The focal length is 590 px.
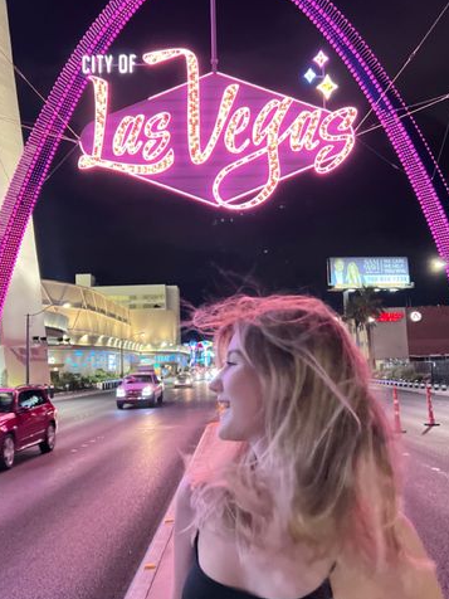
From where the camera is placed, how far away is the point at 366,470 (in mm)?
1583

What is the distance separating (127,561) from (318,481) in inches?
208

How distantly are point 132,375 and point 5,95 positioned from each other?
27789 mm

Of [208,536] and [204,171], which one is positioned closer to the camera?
[208,536]

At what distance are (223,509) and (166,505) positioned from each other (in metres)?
7.78

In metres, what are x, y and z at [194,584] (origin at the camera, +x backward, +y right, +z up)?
(-1.54, -0.08, -0.74)

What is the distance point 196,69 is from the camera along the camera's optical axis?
877 inches

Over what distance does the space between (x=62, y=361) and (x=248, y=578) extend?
7821cm

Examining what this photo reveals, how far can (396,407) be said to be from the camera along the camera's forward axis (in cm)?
1664

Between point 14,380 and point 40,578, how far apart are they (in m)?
38.7

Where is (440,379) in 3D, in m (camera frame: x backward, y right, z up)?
(-46.12, 16.70, -6.16)

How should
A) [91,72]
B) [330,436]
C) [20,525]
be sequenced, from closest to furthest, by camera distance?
[330,436] < [20,525] < [91,72]

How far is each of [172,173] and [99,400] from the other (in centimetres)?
2092

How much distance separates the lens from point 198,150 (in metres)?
21.5

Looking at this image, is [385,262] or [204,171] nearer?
[204,171]

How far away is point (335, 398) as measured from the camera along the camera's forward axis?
5.24 feet

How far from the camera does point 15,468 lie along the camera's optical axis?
41.0 feet

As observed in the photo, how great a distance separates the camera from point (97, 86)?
22.4 metres

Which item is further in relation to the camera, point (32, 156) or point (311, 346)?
point (32, 156)

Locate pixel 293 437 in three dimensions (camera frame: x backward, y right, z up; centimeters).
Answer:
(-155, 18, -36)

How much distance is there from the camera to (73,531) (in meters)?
7.37

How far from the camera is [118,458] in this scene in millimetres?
13504

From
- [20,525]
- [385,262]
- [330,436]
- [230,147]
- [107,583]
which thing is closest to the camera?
[330,436]
